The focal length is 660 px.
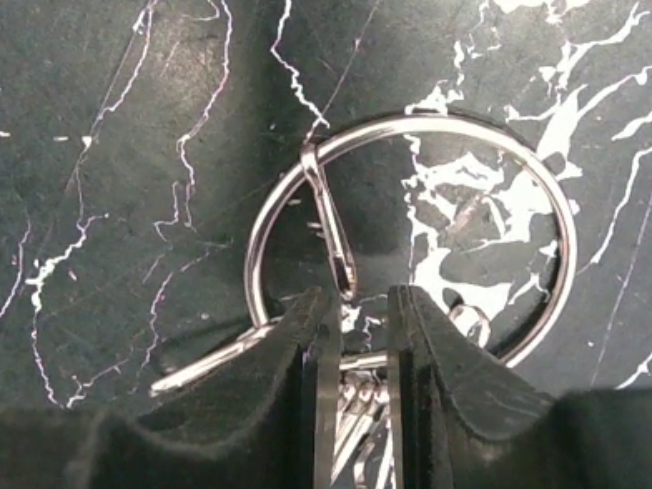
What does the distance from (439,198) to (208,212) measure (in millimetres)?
55

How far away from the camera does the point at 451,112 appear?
0.476 ft

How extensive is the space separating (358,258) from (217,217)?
36 mm

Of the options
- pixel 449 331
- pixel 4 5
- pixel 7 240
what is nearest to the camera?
pixel 449 331

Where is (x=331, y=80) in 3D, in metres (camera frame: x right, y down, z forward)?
(0.001, -0.036, 0.141)

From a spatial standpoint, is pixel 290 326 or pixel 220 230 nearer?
pixel 290 326

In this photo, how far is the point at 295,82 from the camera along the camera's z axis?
0.462 feet

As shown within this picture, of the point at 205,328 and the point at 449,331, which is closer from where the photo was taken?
the point at 449,331

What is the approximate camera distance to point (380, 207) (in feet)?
0.52

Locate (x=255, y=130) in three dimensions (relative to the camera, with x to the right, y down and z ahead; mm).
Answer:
(-16, -25, 146)

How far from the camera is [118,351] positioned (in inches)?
6.99

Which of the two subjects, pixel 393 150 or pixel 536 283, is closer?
pixel 393 150

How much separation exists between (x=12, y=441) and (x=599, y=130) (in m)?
0.14

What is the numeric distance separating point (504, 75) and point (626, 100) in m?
0.03

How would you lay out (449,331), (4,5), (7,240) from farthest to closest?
(7,240) > (4,5) > (449,331)

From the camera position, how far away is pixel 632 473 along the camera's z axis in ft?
0.11

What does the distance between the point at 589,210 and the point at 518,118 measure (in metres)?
0.03

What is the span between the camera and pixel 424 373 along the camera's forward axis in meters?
0.10

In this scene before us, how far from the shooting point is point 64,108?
14.3 centimetres

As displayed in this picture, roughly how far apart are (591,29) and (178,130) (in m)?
0.09

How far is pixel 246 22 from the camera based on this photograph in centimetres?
13.4

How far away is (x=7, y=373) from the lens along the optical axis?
7.10 inches

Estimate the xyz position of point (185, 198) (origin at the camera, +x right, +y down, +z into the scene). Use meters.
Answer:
(-0.032, -0.011, 0.155)
